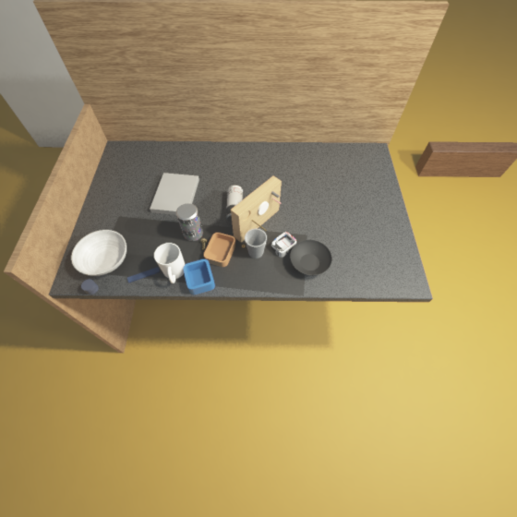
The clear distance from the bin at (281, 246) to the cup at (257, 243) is 2.5 cm.
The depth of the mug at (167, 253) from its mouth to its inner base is 8.8 cm.
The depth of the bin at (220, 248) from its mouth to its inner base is 2.7 cm.
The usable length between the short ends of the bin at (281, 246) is 6.5 cm.
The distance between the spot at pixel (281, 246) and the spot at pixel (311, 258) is 10.9 cm.
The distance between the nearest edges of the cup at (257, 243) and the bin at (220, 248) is 4.4 cm.
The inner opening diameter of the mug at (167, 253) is 7.1 cm.
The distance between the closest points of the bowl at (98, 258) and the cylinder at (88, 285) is 1.2 cm.
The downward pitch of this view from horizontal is 59°.
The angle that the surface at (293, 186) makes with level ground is 0°.
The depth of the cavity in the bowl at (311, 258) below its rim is 3.3 cm.
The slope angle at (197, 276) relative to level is 0°.
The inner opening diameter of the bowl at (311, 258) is 12.7 cm.
